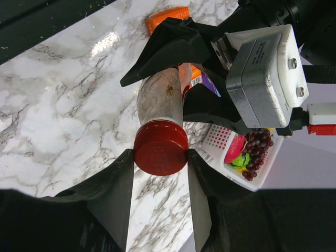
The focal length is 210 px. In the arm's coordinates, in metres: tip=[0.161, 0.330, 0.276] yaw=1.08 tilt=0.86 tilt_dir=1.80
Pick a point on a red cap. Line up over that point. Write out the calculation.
Red cap: pixel (160, 148)
Where the gripper would land: (160, 154)
Offset right in the picture ≈ -0.006 m
Offset up in the picture ≈ 0.009 m
Picture right, in the arm's axes = (cos(yaw), sin(yaw)) = (cos(1.08), sin(1.08)) = (0.471, 0.882)
Picture up, in the arm's axes = (-sin(yaw), cos(yaw)) = (-0.882, 0.471)
Move = offset right × picture right + offset up × picture up = -0.006 × (0.471, 0.882) + 0.009 × (-0.882, 0.471) = (-0.011, -0.001) m
Goal = tip + move = (0.161, 0.330) + (-0.011, -0.001) = (0.150, 0.329) m
Distance to move = √((-0.011)² + (-0.001)²) = 0.011 m
Lined up before the move (within 0.02 m)? 0.011 < 0.02, so yes
